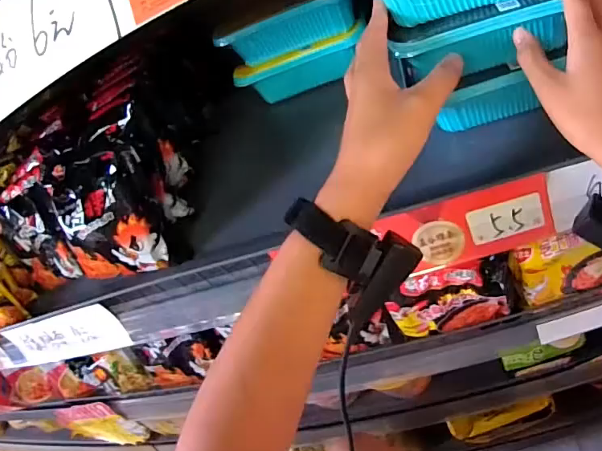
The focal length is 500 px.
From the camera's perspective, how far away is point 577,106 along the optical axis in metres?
0.294

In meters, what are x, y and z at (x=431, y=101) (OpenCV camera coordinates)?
(0.088, -0.085, 0.323)

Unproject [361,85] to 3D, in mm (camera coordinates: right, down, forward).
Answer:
(41, -100, 341)

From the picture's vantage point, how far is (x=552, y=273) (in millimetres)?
500

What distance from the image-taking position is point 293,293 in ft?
1.022

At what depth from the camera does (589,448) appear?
929mm

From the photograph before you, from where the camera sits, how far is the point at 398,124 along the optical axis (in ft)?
1.050

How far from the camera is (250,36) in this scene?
0.550 metres

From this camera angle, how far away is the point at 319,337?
0.334m

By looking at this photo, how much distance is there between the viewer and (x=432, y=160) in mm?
463

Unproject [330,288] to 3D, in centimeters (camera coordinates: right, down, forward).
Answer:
(1.9, 4.2, 32.8)

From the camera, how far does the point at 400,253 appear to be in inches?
13.80
